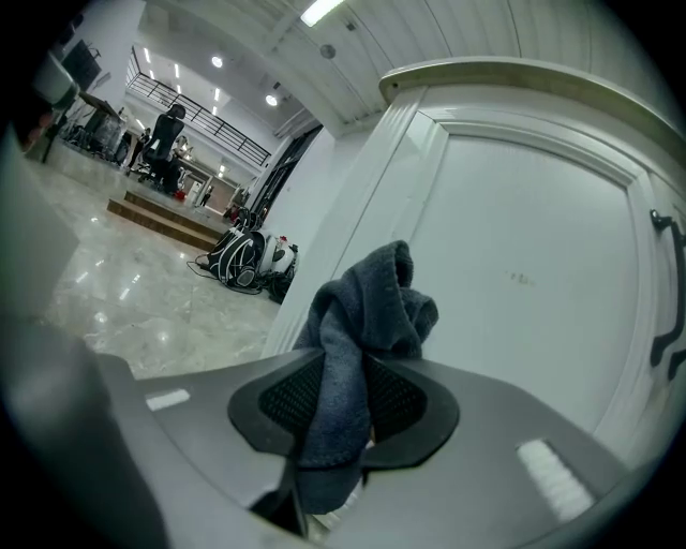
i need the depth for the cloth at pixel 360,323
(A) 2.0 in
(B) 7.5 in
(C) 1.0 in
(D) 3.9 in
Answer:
(D)
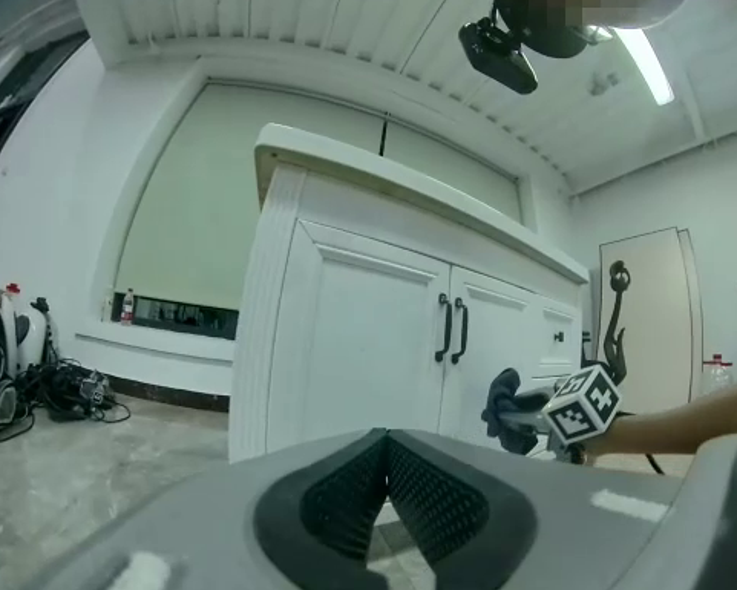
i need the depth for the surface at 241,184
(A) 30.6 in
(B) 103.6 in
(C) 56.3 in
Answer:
(C)
